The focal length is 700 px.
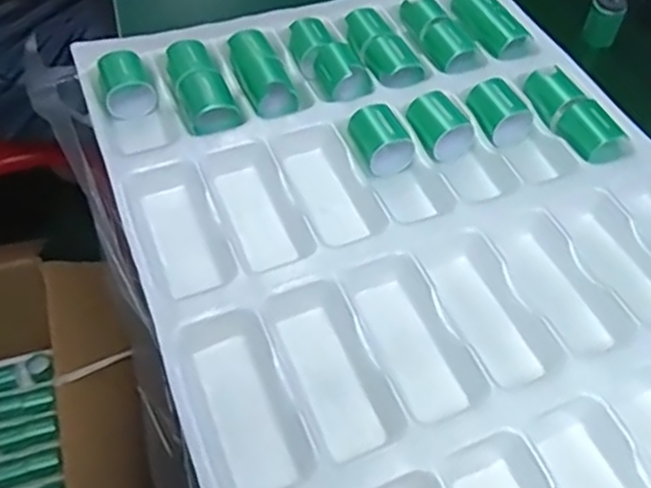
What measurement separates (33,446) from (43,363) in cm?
11.2

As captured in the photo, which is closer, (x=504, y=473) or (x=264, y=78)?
(x=504, y=473)

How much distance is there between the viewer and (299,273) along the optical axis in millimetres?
365

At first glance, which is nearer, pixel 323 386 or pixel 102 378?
pixel 323 386

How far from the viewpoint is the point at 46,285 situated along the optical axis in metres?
0.853

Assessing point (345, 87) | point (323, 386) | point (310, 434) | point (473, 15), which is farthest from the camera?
point (473, 15)

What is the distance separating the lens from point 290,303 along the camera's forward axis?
14.26 inches

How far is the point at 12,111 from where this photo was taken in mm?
786

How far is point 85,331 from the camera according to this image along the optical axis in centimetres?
91.0

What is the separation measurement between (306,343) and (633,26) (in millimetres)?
1425

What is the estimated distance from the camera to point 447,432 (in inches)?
12.23

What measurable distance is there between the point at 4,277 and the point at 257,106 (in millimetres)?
550

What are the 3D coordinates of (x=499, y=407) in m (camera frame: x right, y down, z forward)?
(0.079, 0.074, 0.317)

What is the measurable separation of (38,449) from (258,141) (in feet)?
2.128

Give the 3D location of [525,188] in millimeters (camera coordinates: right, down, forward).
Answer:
(118, -33, 404)

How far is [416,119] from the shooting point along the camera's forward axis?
0.430 meters

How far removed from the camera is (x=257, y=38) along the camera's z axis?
1.526 feet

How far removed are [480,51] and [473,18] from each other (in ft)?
0.147

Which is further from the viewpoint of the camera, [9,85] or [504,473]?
[9,85]

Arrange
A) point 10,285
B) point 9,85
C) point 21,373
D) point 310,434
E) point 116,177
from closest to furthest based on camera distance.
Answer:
point 310,434 → point 116,177 → point 9,85 → point 10,285 → point 21,373

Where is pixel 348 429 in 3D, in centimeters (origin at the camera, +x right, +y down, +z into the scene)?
(1.2, 9.2, 35.3)

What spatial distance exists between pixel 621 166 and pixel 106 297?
69.1 centimetres

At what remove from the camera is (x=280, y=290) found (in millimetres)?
361
